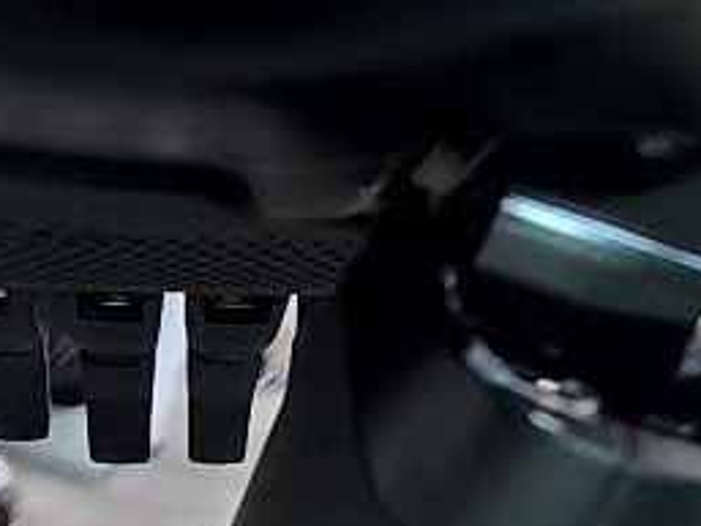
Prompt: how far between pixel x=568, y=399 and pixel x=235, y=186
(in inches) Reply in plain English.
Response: The actual distance between pixel x=568, y=399 and pixel x=235, y=186 is close to 1.2 in.

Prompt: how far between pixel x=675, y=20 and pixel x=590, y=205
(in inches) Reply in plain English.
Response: The actual distance between pixel x=675, y=20 and pixel x=590, y=205 is close to 0.6 in.

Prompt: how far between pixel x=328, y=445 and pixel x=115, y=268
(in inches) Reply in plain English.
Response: The actual distance between pixel x=328, y=445 and pixel x=115, y=268 is close to 1.2 in.

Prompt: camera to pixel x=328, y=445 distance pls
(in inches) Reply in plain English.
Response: The depth of pixel x=328, y=445 is 2.9 in.

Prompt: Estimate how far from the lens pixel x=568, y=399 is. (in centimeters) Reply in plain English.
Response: The depth of pixel x=568, y=399 is 6.8 cm.

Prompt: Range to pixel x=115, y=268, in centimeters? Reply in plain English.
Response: The camera sees pixel x=115, y=268 at a depth of 8.6 cm.

